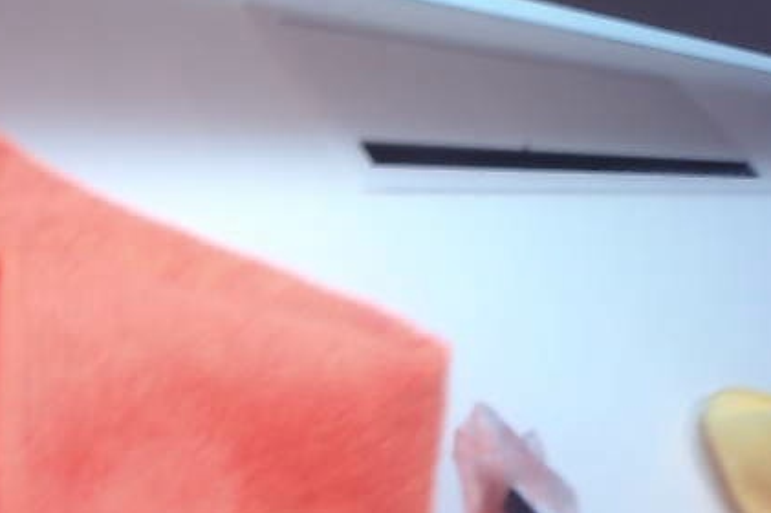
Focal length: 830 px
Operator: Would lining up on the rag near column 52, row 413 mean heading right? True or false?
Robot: false
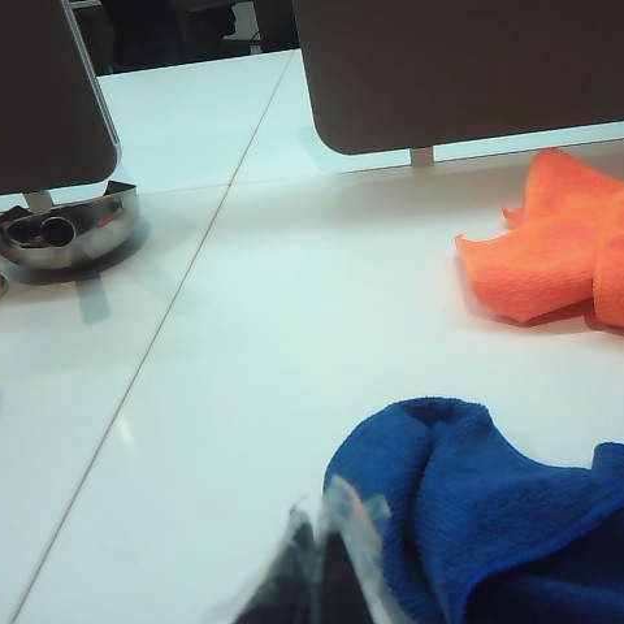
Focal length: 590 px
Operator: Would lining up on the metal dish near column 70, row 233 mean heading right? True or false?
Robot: false
